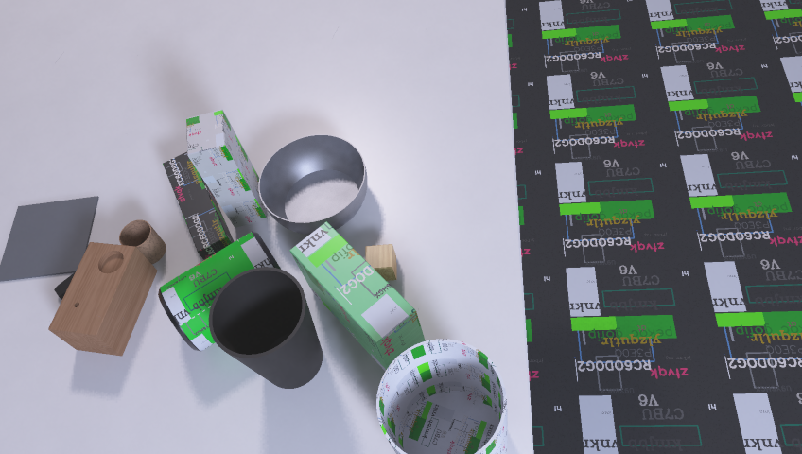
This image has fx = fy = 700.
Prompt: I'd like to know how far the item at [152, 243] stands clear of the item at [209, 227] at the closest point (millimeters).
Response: 35

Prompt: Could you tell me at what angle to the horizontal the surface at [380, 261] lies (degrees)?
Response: 0

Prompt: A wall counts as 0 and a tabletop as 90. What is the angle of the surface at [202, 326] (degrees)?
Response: 28

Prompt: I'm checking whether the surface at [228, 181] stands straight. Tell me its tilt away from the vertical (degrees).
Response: 0

